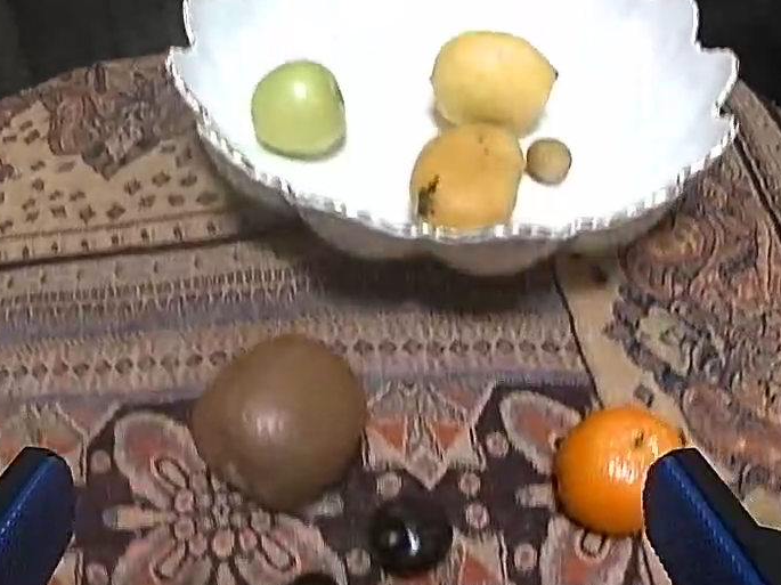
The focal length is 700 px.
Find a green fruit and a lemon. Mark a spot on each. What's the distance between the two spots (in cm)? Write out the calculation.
Green fruit: at (300, 111), depth ≈ 33.0 cm
Lemon: at (490, 80), depth ≈ 33.3 cm
Gap in the image plane ≈ 9.4 cm
Depth gap = 33.3 - 33.0 = 0.3 cm
Distance = √(gap in the image plane² + depth gap²) = √(9.4² + 0.3²) = 9.4 cm
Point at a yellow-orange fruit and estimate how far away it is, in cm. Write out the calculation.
Pixel: (465, 177)
Edges: (414, 166), (518, 187)
Apparent size = √((518 - 414)² + (187 - 166)²) = 106 px
Actual size ≈ 4.6 cm
Depth = focal length · actual size / apparent size = 700 · 4.6 / 106 = 30.4 cm
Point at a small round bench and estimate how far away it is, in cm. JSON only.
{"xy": [82, 298], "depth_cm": 30.8}
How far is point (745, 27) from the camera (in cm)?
44.8
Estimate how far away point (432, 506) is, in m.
0.227
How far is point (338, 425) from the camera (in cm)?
23.0
